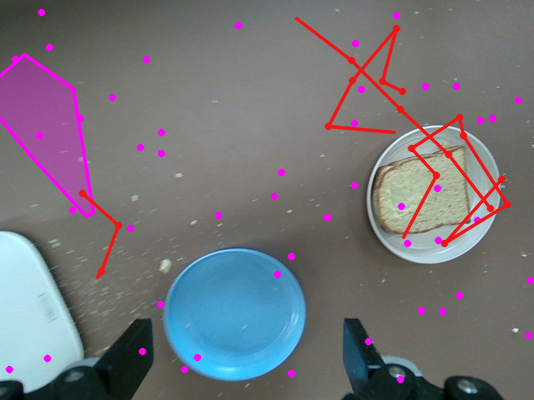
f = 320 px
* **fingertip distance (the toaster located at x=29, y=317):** 361 mm
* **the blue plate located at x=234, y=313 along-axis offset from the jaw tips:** 301 mm
